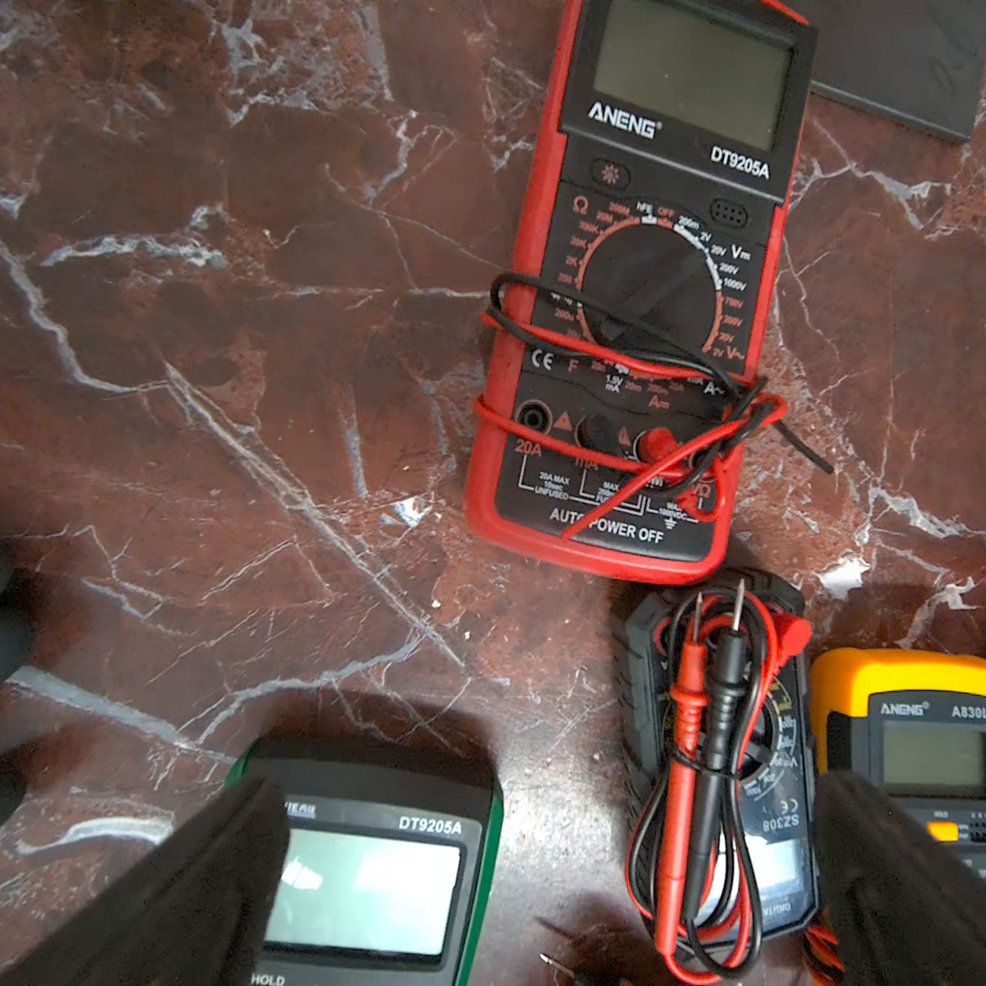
**Cutting the print down the middle and keeping only the right piece, would you still have most of the red-and-black multimeter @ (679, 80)?**
yes

**Which side of the red-and-black multimeter do I nudge, right or left, so it ends up farther from the middle of the image?**
left

